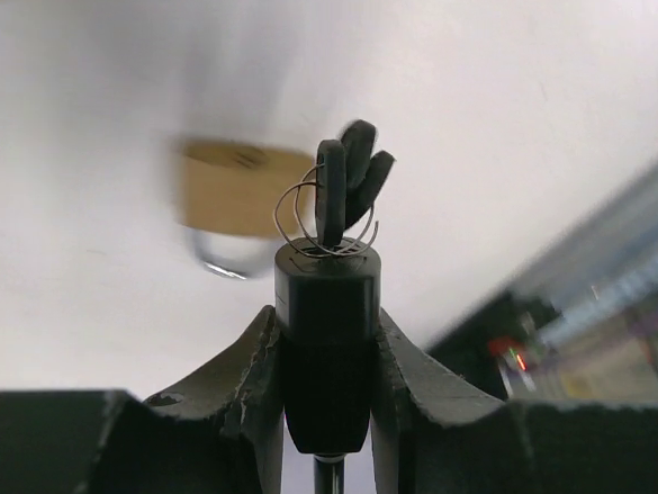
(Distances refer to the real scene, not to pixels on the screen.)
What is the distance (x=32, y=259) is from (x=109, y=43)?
16.5 centimetres

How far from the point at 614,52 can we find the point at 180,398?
0.717 feet

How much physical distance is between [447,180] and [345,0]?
11.2 cm

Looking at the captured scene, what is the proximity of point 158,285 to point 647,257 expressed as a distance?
13.99 inches

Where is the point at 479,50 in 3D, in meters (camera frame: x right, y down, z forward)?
(0.063, -0.082, 0.185)

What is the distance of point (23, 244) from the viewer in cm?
26.0

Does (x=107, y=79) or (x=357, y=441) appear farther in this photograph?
(x=107, y=79)

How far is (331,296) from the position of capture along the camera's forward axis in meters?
0.101

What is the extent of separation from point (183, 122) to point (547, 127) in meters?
0.176

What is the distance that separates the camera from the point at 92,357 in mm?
383

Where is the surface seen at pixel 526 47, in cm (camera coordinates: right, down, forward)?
(8.3, -8.4, 18.5)

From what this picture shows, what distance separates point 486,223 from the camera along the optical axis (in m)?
0.276

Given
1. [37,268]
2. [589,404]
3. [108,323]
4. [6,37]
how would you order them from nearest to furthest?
[589,404] < [6,37] < [37,268] < [108,323]

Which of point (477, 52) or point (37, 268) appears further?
point (37, 268)

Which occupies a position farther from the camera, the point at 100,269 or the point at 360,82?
the point at 100,269

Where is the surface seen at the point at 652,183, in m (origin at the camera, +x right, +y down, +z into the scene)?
(0.193, -0.037, 0.260)

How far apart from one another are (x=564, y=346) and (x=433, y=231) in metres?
0.266

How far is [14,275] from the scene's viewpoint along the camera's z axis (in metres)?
0.282

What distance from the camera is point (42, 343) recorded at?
35.8cm

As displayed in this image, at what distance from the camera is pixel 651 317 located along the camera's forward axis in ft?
1.339

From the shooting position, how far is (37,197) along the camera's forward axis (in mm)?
231

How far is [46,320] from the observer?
0.328 meters

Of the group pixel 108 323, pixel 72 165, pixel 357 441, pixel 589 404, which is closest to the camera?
pixel 589 404
